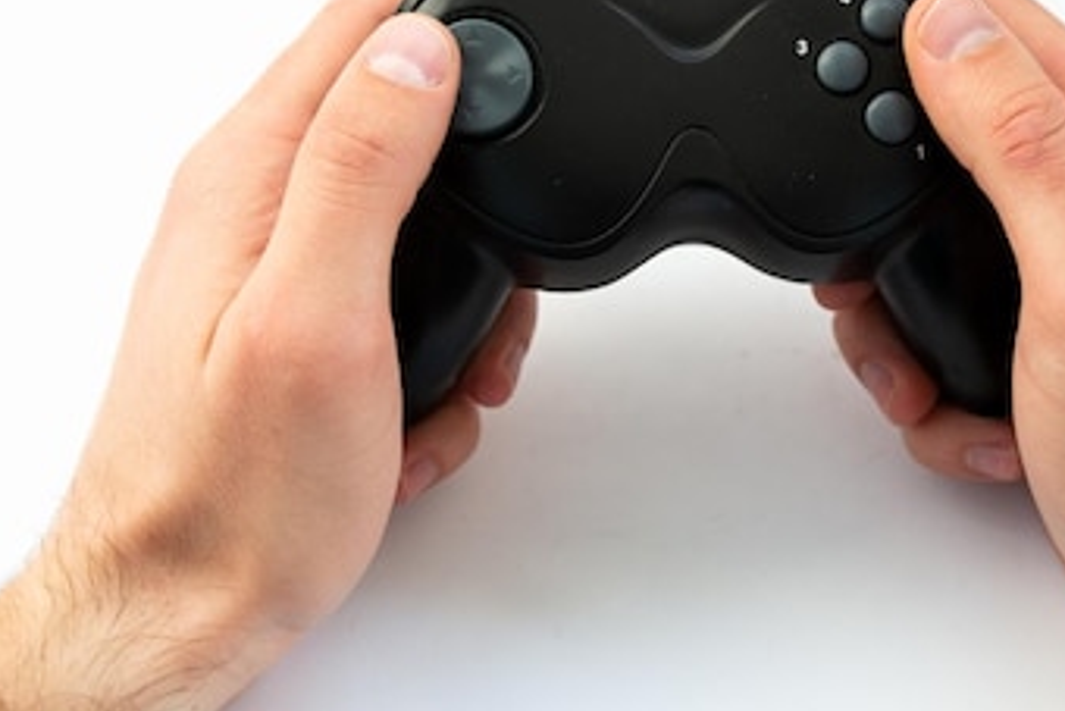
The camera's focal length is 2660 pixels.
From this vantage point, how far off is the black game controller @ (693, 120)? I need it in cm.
61.2 cm.
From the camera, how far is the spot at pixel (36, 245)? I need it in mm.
712 mm.
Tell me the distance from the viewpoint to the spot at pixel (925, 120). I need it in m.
0.612 m.
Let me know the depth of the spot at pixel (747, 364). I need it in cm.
68.2 cm.
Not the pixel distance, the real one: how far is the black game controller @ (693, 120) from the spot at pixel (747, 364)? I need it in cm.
9.6 cm.
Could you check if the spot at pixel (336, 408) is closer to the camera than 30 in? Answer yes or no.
Yes.
